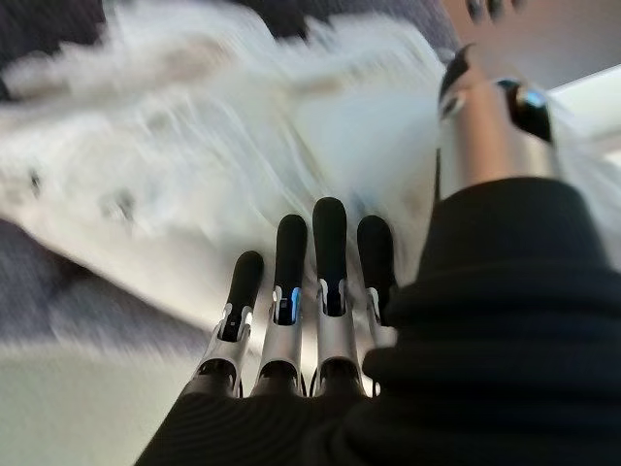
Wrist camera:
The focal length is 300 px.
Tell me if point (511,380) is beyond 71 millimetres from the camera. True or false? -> false
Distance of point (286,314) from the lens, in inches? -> Estimated at 4.6 inches.
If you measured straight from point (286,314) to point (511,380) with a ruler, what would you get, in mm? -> Roughly 86 millimetres.
